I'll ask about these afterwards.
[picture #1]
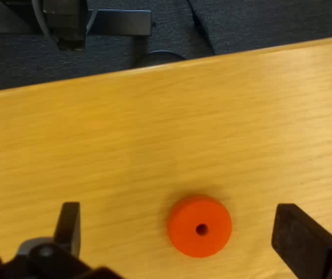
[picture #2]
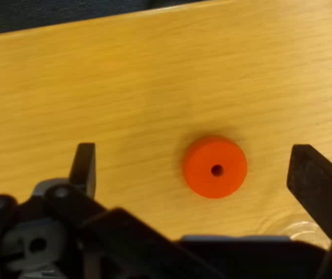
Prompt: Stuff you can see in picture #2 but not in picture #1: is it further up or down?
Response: down

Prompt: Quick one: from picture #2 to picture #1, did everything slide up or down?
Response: down

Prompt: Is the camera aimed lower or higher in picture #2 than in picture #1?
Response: lower

